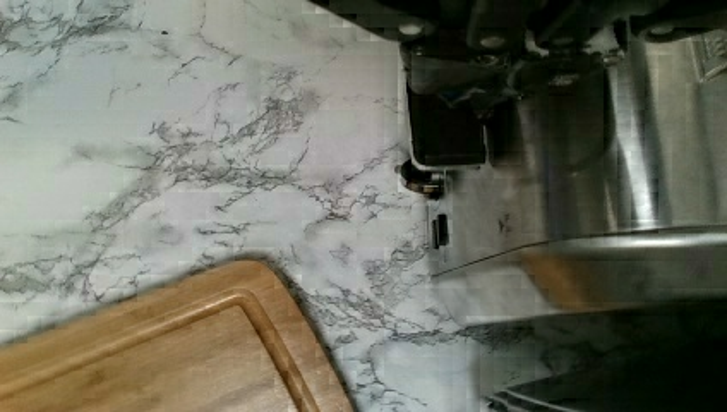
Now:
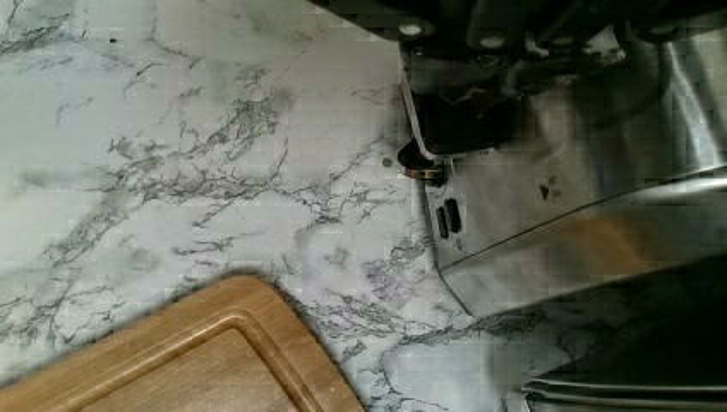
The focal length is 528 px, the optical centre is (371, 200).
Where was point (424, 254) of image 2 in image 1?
[422, 260]
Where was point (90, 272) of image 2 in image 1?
[122, 240]
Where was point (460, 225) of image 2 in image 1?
[447, 239]
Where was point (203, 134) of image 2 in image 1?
[234, 126]
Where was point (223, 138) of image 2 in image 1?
[251, 131]
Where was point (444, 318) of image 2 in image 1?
[434, 321]
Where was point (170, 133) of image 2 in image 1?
[205, 122]
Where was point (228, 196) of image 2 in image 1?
[250, 185]
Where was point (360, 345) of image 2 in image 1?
[352, 336]
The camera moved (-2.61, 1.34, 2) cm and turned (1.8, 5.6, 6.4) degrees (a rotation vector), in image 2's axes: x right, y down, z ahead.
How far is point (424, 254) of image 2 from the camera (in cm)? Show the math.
Same point in image 1: (422, 260)
Lens distortion: small
Corrected for the turn = (422, 260) rotated by (-1.8, -5.6, -6.4) degrees = (378, 273)
Shift in x = 378 − 424 = -46 px
Pixels from centre = 378 − 371 = 7 px
Depth = (focal length × move right − pixels from centre × move ahead) / shift = (528 × (-2.61) − 7 × 2) / (-46) = (-1378.08 − 14) / (-46) = -1392.08 / (-46) = 30.3 cm
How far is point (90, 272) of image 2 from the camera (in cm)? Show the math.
Same point in image 1: (122, 240)
Lens distortion: small
Corrected for the turn = (122, 240) rotated by (-1.8, -5.6, -6.4) degrees = (62, 291)
Shift in x = 62 − 90 = -28 px
Pixels from centre = 62 − 371 = -309 px
Depth = (focal length × move right − pixels from centre × move ahead) / shift = (528 × (-2.61) − (-309) × 2) / (-28) = (-1378.08 − (-618)) / (-28) = -760.08 / (-28) = 27.1 cm
